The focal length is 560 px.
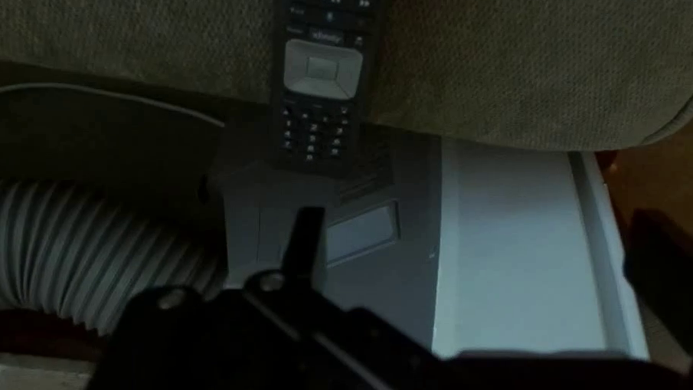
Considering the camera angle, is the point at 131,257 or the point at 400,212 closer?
the point at 400,212

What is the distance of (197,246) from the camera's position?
0.576 m

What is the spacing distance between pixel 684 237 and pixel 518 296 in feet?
0.661

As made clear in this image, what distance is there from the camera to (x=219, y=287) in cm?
55.8

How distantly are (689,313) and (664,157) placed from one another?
115.2 centimetres

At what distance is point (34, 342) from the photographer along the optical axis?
0.669m

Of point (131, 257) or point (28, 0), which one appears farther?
point (131, 257)

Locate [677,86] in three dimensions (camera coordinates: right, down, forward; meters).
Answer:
(0.171, -0.056, 0.281)

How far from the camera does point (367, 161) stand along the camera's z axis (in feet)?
1.651

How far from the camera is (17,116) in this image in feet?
3.356

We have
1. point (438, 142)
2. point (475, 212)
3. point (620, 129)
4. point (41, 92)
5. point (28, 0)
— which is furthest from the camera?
point (41, 92)

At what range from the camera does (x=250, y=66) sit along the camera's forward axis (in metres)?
0.280

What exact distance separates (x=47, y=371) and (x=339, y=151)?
52.8 cm

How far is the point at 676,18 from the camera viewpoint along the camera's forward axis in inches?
9.99

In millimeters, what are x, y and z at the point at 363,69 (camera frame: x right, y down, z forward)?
(8, -56, 245)

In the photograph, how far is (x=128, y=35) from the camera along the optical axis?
0.268 metres

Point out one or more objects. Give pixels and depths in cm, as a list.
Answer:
- remote control [334, 27]: 22.5 cm
- sofa [563, 18]: 25.2 cm
- ribbed hose [50, 248]: 51.6 cm

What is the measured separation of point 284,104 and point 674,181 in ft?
3.718
